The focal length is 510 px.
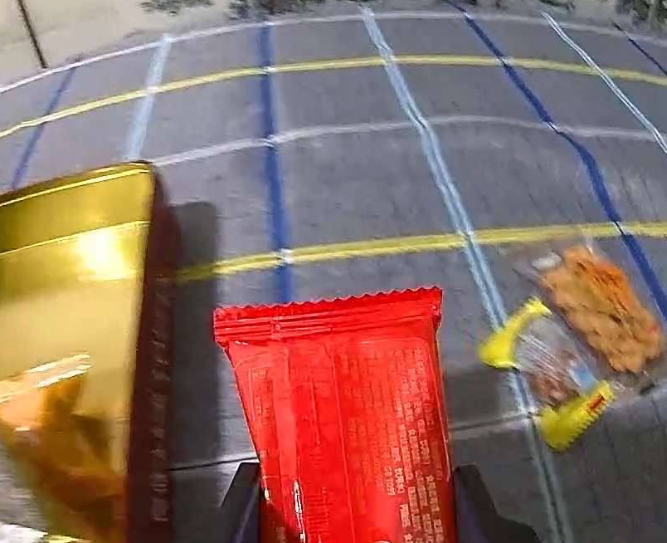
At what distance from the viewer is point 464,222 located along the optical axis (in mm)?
287

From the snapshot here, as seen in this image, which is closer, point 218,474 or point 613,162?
point 218,474

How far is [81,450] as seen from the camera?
0.196 m

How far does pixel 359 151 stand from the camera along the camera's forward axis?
1.083ft

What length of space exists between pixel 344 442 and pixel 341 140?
26.0 centimetres

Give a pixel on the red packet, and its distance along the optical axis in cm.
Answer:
(354,490), 10.5 cm

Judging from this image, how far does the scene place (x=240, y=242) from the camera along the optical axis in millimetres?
283

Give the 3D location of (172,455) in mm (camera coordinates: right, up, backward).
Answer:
(-72, -78, -206)

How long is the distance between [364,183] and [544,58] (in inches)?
10.43

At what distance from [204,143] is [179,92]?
3.45 inches

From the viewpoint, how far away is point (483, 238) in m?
0.279

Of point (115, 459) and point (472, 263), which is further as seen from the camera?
point (472, 263)

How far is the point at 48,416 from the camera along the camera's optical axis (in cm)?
18.6

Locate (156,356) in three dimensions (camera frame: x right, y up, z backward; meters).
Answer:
(-0.076, -0.035, -0.207)

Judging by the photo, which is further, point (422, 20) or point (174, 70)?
point (422, 20)

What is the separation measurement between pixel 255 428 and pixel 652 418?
198mm

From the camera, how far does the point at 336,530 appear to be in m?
0.100

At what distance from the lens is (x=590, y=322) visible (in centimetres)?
22.4

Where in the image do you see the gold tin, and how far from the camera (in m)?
(31, 282), 0.276 m
